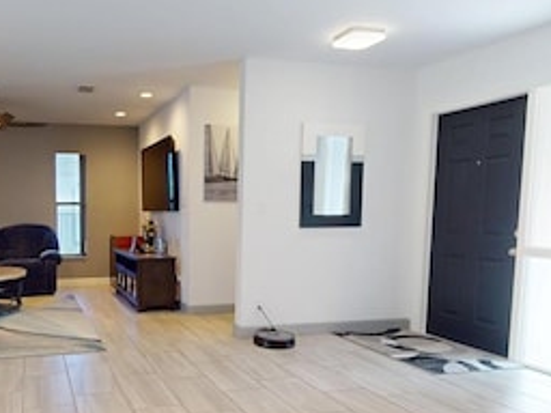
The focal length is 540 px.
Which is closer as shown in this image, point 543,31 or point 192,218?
point 543,31

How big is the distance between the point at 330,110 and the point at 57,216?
4544 millimetres

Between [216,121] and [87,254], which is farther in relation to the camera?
[87,254]

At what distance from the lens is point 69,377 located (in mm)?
3394

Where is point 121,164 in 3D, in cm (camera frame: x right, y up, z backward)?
(-239, 64, -801)

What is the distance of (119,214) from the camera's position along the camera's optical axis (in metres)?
8.00

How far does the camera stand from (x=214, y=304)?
583cm

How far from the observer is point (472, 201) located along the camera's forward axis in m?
4.98

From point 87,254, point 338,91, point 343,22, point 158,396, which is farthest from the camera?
point 87,254

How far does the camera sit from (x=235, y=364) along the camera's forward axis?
3990mm

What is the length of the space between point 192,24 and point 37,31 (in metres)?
1.11

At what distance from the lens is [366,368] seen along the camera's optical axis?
4096 mm

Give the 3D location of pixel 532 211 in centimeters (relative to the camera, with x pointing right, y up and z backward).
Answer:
(178, -8, -453)

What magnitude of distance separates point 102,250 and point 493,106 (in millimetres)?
5463

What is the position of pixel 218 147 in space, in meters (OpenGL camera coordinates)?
(-0.66, 0.61, -5.82)

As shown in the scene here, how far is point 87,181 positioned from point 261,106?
3.91m

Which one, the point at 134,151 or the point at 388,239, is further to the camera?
the point at 134,151

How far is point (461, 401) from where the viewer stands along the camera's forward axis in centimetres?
355

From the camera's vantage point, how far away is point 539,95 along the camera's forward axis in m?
4.50

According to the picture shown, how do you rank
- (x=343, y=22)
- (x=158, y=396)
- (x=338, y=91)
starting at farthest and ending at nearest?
1. (x=338, y=91)
2. (x=343, y=22)
3. (x=158, y=396)

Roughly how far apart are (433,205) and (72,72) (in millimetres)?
3540

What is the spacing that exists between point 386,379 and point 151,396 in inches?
64.6

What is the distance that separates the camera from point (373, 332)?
5.34 m
